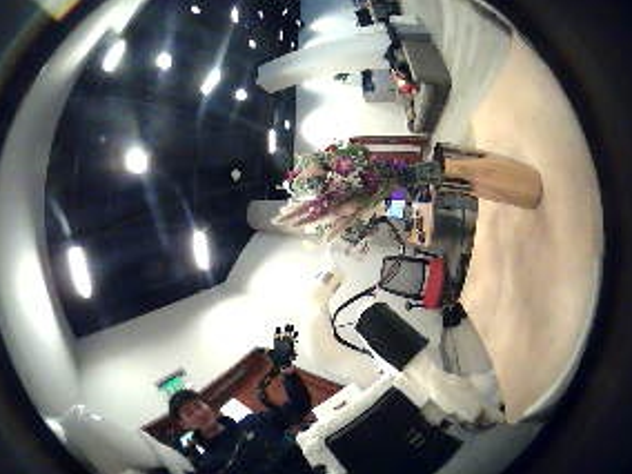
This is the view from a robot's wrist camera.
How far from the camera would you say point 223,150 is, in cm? Approximately 265.0 centimeters
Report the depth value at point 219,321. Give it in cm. Approximately 191.1 centimeters
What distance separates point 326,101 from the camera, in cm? Approximately 391.2 centimeters
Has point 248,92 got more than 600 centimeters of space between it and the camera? Nope
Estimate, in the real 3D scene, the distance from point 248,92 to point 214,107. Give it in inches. Approximately 41.7 inches
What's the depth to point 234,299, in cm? Approximately 254.3 centimeters
